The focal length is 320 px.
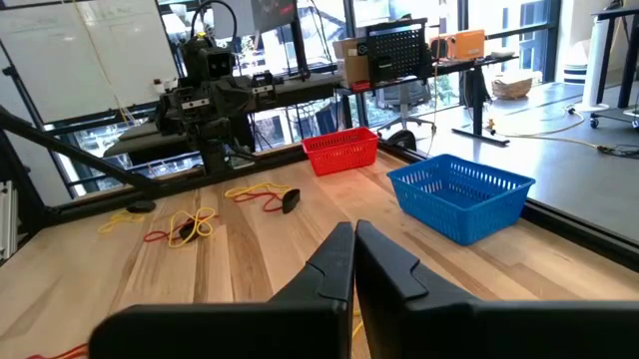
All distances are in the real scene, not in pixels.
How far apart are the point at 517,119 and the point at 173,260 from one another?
396.9cm

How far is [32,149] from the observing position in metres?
2.633

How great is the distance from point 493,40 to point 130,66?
4282 millimetres

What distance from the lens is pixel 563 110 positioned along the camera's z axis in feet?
11.711

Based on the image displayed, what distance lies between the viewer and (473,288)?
31.4 cm

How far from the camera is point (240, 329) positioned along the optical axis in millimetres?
34

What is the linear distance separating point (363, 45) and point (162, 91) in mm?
1788

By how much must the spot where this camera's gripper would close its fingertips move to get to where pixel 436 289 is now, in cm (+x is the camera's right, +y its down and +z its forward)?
(1.1, 0.2, -4.7)

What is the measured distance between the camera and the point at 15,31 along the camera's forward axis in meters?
2.393

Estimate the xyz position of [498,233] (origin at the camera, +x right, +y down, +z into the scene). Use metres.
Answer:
(0.207, 0.064, 0.386)

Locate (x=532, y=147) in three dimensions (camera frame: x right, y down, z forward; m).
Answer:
(1.800, -0.293, 2.802)

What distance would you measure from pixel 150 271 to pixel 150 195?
0.309 m

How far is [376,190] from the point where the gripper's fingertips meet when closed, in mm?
452

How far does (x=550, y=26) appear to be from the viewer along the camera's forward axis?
440.8cm

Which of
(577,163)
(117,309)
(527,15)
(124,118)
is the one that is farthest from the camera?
(527,15)

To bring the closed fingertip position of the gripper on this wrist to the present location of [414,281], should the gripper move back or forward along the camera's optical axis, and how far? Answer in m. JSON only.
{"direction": "back", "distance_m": 0.044}

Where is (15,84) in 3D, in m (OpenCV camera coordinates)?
(-2.388, -0.742, 2.472)

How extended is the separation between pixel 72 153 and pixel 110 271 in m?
0.315

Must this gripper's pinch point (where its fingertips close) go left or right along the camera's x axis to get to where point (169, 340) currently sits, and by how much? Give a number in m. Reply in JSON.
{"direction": "left", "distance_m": 0.027}

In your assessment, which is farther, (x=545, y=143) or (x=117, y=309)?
(x=545, y=143)

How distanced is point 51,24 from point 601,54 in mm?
4855

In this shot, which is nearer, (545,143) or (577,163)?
(577,163)

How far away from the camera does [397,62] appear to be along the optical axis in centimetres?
233.8

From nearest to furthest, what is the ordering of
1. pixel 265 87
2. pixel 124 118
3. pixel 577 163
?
pixel 265 87 → pixel 577 163 → pixel 124 118

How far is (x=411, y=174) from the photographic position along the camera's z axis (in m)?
0.478

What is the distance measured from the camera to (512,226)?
394 millimetres

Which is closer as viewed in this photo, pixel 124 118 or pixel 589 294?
pixel 589 294
